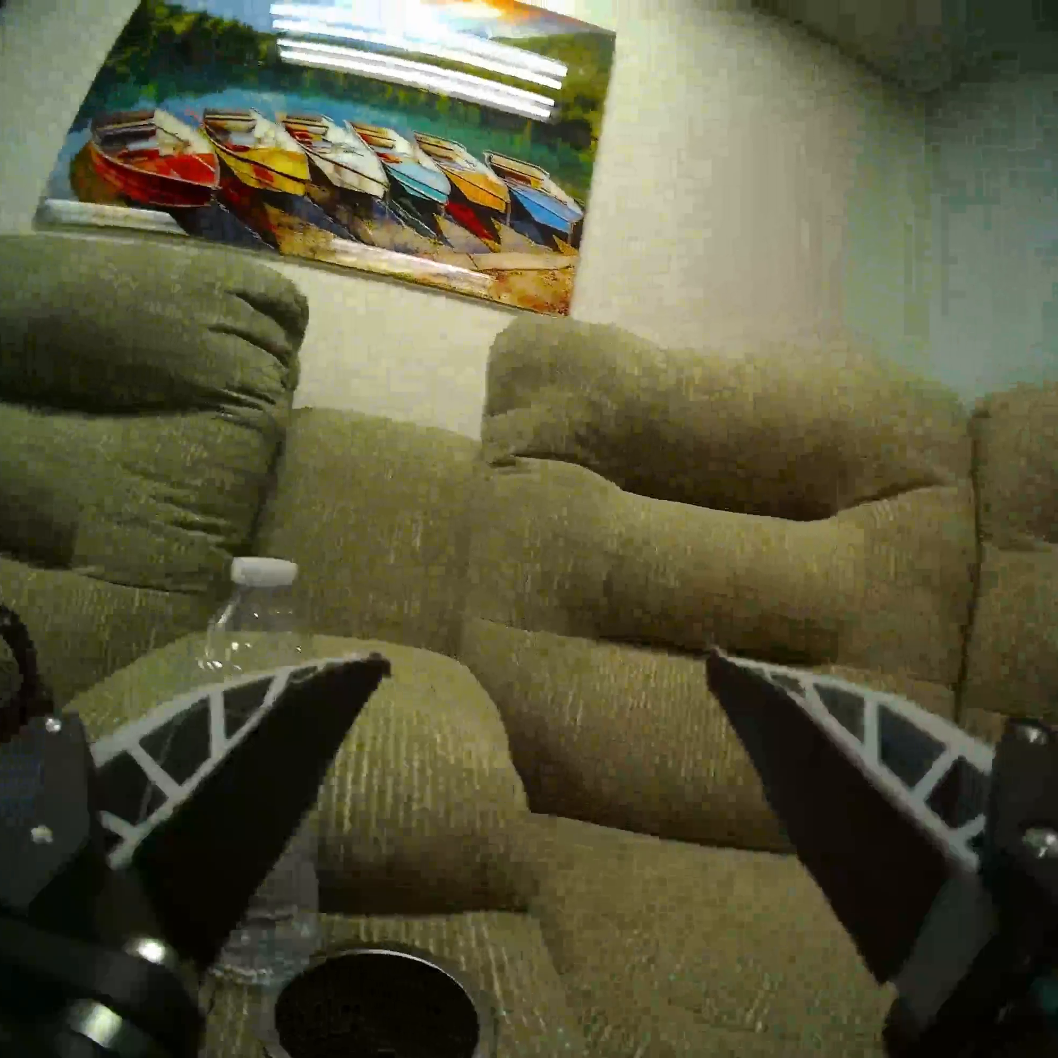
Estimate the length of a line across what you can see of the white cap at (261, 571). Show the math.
Physical size ≈ 2.8 cm
Edge pixels: (230, 570), (296, 574)
Apparent size = √((296 - 230)² + (574 - 570)²) = 66 px
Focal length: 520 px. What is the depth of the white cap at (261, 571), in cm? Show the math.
Depth = focal length · physical size / apparent size = 520 · 2.8 / 66 = 22.1 cm
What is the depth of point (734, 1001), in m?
0.28
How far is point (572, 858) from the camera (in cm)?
45.9
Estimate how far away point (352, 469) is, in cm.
72.7
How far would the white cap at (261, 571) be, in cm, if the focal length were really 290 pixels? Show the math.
Depth = focal length · physical size / apparent size = 290 · 2.8 / 66 = 12.3 cm
